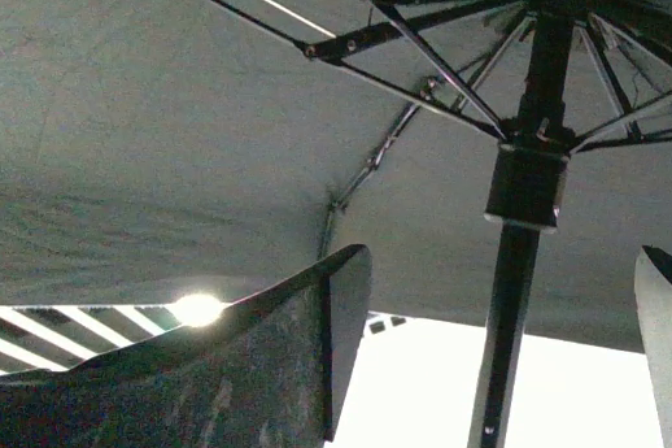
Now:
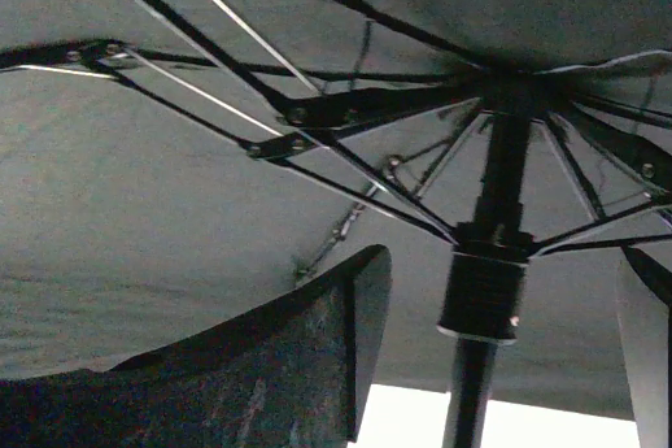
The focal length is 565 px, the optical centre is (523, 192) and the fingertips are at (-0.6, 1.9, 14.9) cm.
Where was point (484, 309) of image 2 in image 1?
[528, 198]
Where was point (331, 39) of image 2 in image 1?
out of view
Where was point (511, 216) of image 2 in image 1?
[555, 111]
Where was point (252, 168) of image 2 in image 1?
[297, 87]
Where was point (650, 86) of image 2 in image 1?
out of view
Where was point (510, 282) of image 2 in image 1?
[552, 174]
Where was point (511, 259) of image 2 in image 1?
[553, 152]
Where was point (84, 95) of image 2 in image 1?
[147, 4]
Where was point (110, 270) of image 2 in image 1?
[162, 195]
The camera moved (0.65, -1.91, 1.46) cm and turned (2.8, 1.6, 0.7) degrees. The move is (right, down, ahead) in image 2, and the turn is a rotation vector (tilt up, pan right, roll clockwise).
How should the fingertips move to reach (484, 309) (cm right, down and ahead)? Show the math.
In image 1: (528, 198)
Lens distortion: small
With the camera's turn undone = (528, 198) rotated by (-2.8, -1.6, -0.7) degrees = (512, 226)
Shift in y = 226 − 309 = -83 px
Pixels from centre = 226 − 192 = 34 px
Depth = (focal length × move down − pixels from centre × move ahead) ÷ shift = (565 × (-1.91) − 34 × 1.46) ÷ (-83) = (-1079.15 − 49.64) ÷ (-83) = -1128.79 ÷ (-83) = 13.6 cm
Right of the camera = (x − centre x) × depth ÷ focal length = (484 − 523) × 13.6 ÷ 565 = -0.9 cm
Down from the camera = (y − centre y) × depth ÷ focal length = (309 − 192) × 13.6 ÷ 565 = 2.8 cm
From the fingertips = (right, down, depth) − fingertips = (-0.9, 2.8, 13.6) − (-0.6, 1.9, 14.9) = (-0.3, 0.9, -1.3) cm
Would closing now pinch that exact spot? yes
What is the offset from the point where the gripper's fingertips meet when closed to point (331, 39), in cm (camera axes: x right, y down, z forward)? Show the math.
In image 1: out of view, so can't triangulate
Estimated depth ≈ 13.3 cm
Right of the camera = (x − centre x) × depth ÷ focal length = (331 − 523) × 13.3 ÷ 565 = -4.5 cm
Down from the camera = (y − centre y) × depth ÷ focal length = (39 − 192) × 13.3 ÷ 565 = -3.6 cm
From the fingertips = (right, down, depth) − fingertips = (-4.5, -3.6, 13.3) − (-0.6, 1.9, 14.9) = (-3.9, -5.5, -1.6) cm
Would closing now pinch that exact spot? no
